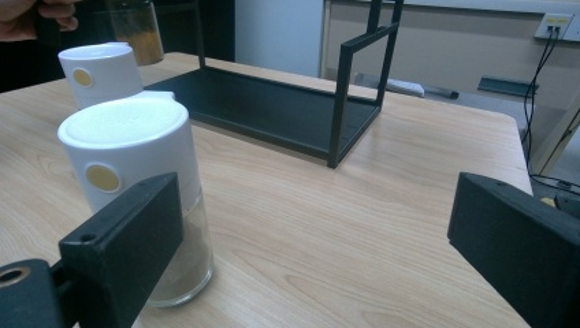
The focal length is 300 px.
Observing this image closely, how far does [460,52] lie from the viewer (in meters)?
1.458

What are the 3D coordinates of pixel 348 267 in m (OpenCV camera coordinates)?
(0.048, 0.086, 0.247)

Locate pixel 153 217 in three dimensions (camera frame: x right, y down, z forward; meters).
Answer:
(-0.034, 0.013, 0.073)

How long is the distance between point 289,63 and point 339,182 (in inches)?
68.48

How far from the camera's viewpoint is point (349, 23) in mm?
1644

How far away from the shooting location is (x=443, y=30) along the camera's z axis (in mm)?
1445

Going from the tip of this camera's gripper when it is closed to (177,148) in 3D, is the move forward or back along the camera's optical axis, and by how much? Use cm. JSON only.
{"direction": "forward", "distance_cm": 5.0}

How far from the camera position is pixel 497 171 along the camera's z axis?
399mm

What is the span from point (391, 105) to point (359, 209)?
1.082ft

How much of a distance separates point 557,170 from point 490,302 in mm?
1794

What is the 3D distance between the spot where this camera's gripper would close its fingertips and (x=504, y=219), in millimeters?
60

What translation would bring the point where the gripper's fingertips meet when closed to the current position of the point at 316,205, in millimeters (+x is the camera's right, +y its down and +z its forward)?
(19, 37, 197)

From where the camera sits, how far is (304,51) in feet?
6.111

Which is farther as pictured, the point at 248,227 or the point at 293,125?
the point at 293,125

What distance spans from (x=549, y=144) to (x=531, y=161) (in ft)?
0.461

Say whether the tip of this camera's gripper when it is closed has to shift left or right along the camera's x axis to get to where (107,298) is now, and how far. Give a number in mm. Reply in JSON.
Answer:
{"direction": "left", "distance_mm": 45}

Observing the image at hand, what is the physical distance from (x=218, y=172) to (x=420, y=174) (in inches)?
9.78

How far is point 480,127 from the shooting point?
50.8 cm

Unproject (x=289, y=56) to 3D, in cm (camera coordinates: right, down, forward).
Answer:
(-0.3, -69.4, 192.4)

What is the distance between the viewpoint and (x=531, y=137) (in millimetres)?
1536

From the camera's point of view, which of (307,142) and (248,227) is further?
(307,142)

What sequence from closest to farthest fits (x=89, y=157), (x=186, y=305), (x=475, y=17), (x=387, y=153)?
(x=89, y=157), (x=186, y=305), (x=387, y=153), (x=475, y=17)

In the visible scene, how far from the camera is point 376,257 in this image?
0.256m

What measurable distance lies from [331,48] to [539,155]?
1.242 meters

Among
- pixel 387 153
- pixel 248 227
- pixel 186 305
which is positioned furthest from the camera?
pixel 387 153

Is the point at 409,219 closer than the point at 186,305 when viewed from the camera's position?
No

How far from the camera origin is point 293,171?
0.364 metres
